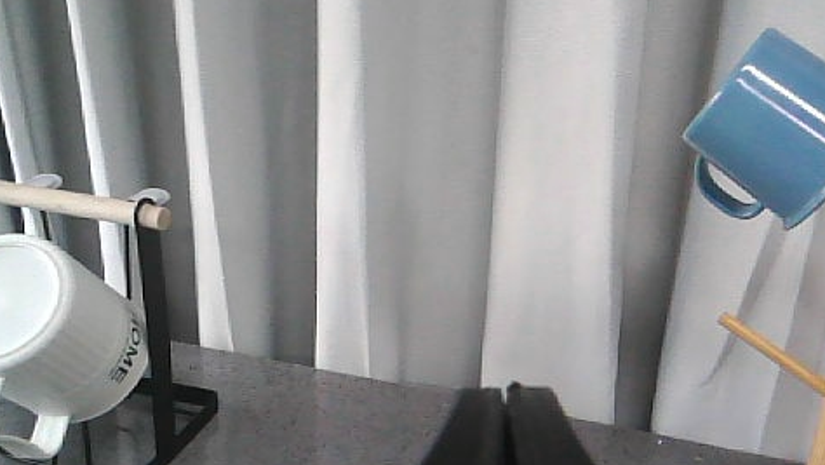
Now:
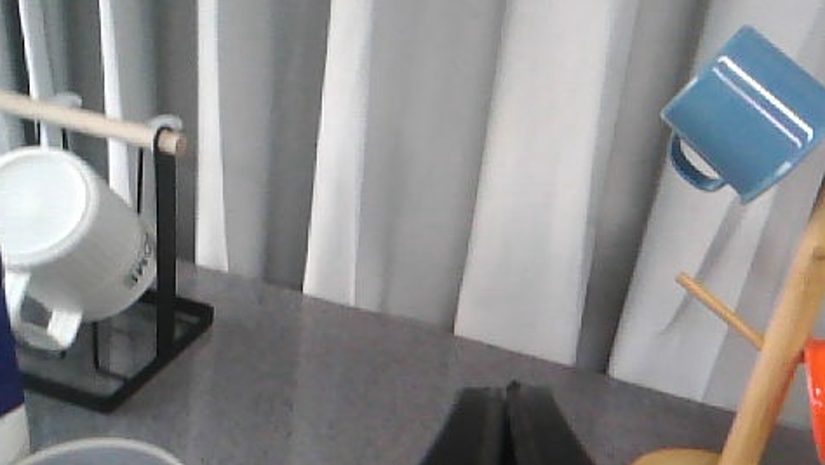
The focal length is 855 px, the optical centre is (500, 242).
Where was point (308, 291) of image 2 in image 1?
[320, 366]
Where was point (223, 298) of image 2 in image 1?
[228, 382]
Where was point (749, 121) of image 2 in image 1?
[787, 135]
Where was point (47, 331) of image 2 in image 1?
[31, 439]
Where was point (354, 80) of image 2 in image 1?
[348, 136]
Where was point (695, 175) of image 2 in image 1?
[728, 201]
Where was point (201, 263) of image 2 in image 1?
[205, 345]
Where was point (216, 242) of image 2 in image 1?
[219, 321]
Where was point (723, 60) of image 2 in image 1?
[747, 68]
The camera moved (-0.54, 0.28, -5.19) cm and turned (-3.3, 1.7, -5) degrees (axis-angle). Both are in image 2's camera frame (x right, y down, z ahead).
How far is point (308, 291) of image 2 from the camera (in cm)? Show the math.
Same point in image 1: (320, 366)
Lens distortion: small
With the camera's turn undone = (320, 366) rotated by (3.3, -1.7, 5) degrees = (287, 300)
Shift in x = 287 - 308 = -21 px
Pixels from centre = 287 - 500 = -213 px
Depth = (focal length × move right - pixels from centre × move ahead) / shift = (855 × (-0.54) - (-213) × (-5.19)) / (-21) = (-461.7 - 1105.47) / (-21) = -1567.17 / (-21) = 74.6 cm
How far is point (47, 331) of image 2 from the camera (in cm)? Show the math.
Same point in image 1: (31, 439)
Lens distortion: small
With the camera's turn undone = (31, 439) rotated by (3.3, -1.7, 5) degrees = (-11, 348)
Shift in x = -11 - 47 = -58 px
Pixels from centre = -11 - 500 = -511 px
Depth = (focal length × move right - pixels from centre × move ahead) / shift = (855 × (-0.54) - (-511) × (-5.19)) / (-58) = (-461.7 - 2652.09) / (-58) = -3113.79 / (-58) = 53.7 cm
